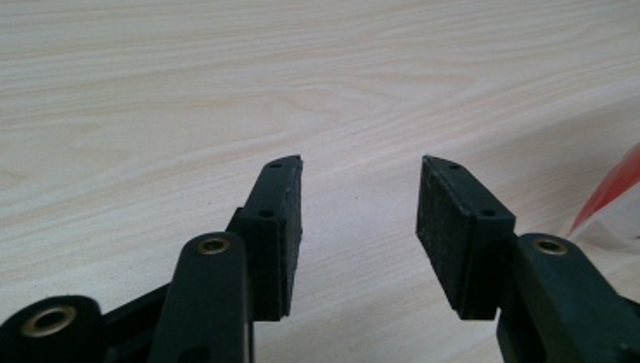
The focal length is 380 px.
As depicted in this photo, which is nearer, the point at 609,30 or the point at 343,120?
the point at 343,120

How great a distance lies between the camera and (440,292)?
0.151m

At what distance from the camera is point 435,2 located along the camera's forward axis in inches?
11.13

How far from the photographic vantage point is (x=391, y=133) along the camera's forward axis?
0.200 m

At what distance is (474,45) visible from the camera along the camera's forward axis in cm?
25.6

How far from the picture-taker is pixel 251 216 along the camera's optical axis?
80mm

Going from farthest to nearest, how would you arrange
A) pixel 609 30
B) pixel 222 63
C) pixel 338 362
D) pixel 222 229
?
1. pixel 609 30
2. pixel 222 63
3. pixel 222 229
4. pixel 338 362

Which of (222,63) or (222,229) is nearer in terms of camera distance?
(222,229)

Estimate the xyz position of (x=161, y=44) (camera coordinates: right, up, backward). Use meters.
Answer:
(-0.092, 0.080, -0.223)

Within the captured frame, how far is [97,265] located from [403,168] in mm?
140

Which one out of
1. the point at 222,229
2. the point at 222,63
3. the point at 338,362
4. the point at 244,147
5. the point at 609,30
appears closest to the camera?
the point at 338,362

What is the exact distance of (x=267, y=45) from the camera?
9.11 inches

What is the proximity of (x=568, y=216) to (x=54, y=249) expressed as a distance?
22.9 centimetres

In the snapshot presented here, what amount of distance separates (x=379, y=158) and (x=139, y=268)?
0.118 metres

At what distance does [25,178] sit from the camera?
6.51 inches

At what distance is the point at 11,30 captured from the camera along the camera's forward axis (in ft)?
0.711

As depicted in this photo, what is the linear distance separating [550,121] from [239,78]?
7.28 inches

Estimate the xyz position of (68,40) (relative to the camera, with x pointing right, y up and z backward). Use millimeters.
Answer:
(-141, 79, -217)

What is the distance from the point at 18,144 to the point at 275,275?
0.161m

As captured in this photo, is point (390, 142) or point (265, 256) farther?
point (390, 142)

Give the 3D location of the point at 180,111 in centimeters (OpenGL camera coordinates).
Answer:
(-7.1, 3.6, -19.5)

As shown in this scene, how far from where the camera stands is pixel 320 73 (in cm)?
22.2

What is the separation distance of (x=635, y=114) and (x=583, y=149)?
61 millimetres
